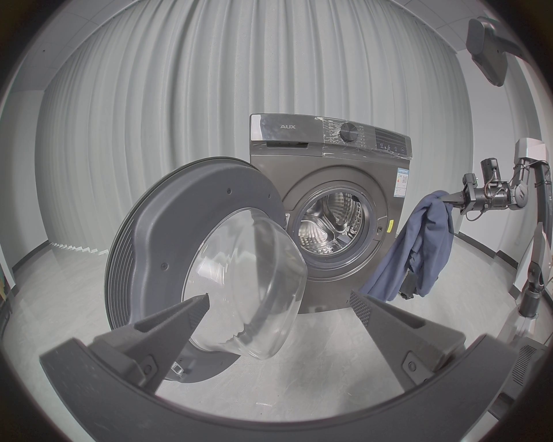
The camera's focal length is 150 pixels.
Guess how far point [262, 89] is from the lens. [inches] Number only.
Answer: 28.8
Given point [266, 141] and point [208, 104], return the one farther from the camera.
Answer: point [208, 104]
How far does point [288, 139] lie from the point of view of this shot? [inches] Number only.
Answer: 15.4
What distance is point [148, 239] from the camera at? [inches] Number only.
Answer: 4.5
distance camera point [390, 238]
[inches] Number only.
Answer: 21.3
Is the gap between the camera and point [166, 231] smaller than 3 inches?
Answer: nope
